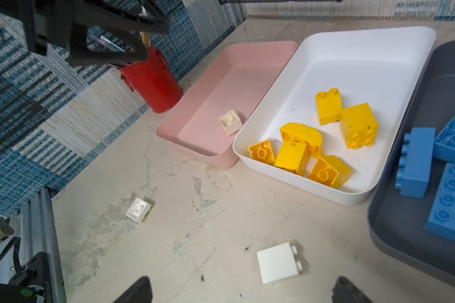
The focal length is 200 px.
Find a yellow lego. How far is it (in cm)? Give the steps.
Location: (358, 124)
Endpoints: (353, 106), (364, 145)
Size in the image = √((364 − 353)² + (145 − 106)²) = 41 px
True size ≈ 4.8 cm
Depth = focal length × true size / size in the image = 200 × 4.8 / 41 = 23.4 cm
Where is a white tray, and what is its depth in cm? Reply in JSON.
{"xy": [370, 63], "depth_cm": 33.3}
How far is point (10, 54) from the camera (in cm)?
39.6
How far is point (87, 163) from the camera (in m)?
0.565
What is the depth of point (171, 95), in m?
0.486
